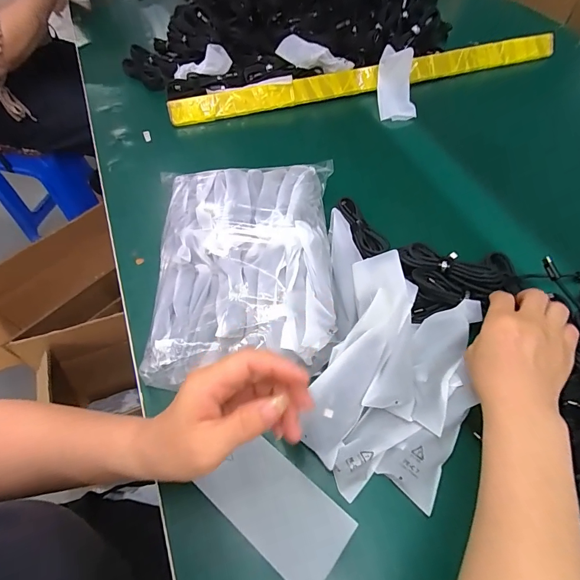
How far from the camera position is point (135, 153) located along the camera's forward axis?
594 millimetres

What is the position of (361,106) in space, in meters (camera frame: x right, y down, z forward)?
(0.136, -0.347, 0.675)

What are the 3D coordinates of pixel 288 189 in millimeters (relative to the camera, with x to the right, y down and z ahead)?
(-2, -121, 428)

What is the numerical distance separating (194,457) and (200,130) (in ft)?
1.906

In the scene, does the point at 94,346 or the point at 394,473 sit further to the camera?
the point at 94,346

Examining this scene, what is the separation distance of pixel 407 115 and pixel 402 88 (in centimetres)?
5.7

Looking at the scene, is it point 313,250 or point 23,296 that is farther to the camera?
point 23,296

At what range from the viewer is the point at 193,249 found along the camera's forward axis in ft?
1.304

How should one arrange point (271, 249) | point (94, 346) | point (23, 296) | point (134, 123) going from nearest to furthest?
point (271, 249) < point (134, 123) < point (94, 346) < point (23, 296)

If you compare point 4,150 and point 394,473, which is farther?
point 4,150

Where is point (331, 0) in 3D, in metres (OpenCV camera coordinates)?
(0.085, -0.597, 0.736)

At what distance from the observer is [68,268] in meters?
1.021

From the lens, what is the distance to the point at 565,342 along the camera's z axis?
0.997 ft

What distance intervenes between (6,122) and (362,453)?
1.052m

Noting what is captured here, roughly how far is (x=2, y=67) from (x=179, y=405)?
86.3 centimetres

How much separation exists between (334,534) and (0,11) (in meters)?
1.043

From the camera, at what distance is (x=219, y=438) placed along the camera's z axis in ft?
0.718

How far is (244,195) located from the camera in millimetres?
420

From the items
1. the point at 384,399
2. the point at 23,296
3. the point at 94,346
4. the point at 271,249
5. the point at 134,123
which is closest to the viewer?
the point at 384,399

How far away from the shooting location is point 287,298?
0.340 m

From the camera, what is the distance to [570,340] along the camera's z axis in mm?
309

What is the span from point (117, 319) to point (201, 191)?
20.34 inches

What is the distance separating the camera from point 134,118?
24.65 inches
